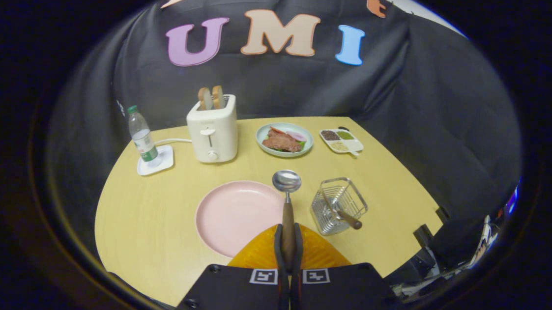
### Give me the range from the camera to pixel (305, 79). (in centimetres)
Approx. 72.3cm.

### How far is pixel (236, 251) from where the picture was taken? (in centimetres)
Approx. 24.8cm.

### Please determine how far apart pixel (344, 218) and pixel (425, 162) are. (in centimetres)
Approx. 80.9cm.

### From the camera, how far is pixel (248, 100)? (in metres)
Approx. 0.748m.

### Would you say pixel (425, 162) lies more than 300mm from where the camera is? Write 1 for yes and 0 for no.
1

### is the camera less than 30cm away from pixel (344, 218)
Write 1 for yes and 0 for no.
1

